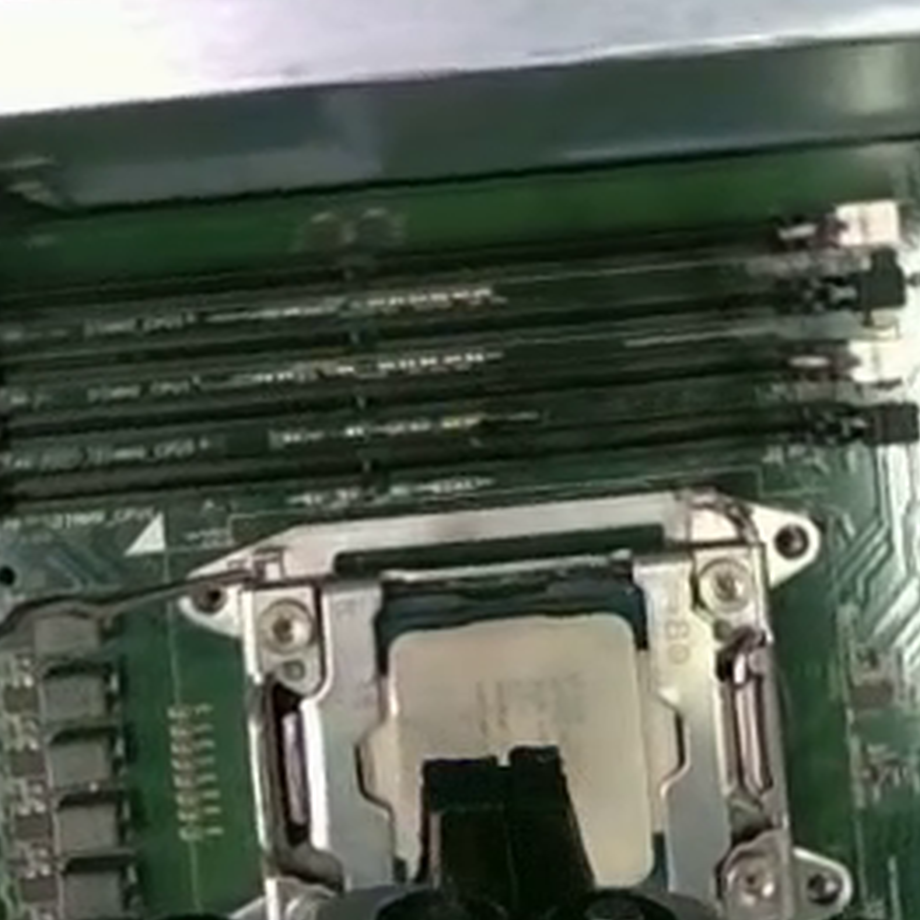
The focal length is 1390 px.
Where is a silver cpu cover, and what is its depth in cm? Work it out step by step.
Position in the image: (599, 631)
Edge pixels: (255, 758), (778, 714)
Apparent size = sqrt((778 - 255)^2 + (758 - 714)^2) = 525 px
Actual size ≈ 8.2 cm
Distance from the camera = focal length * actual size / apparent size = 1390 * 8.2 / 525 = 21.7 cm
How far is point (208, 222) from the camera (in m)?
0.223
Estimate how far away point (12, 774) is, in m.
0.220
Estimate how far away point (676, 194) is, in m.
0.224
